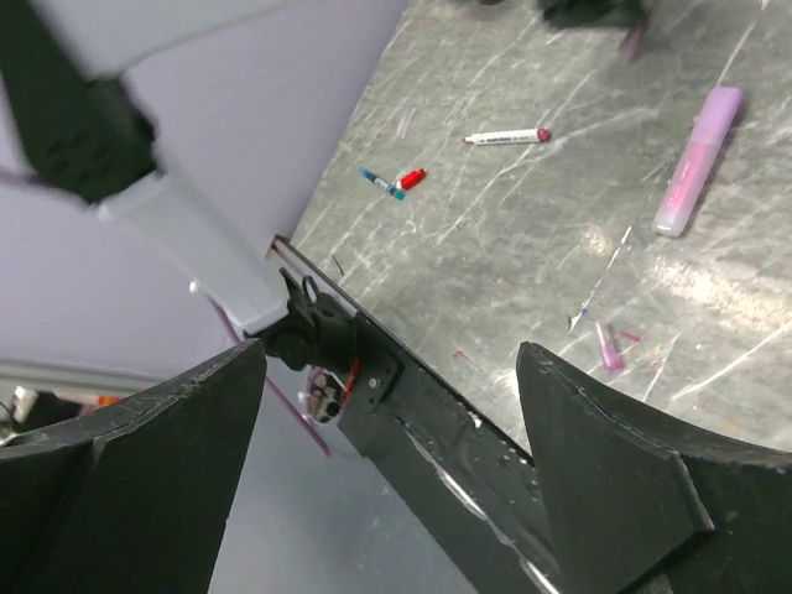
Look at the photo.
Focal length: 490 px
**If the white pen at (537,135) is towed to the right on screen, is it being pulled toward the pink pen at (724,99)?
A. no
B. yes**
B. yes

**Which way should the wrist shift in the image, right or left, to go from hovering above the white pen at (537,135) to hovering above the pink pen at (724,99)?
A. left
B. right**
B. right

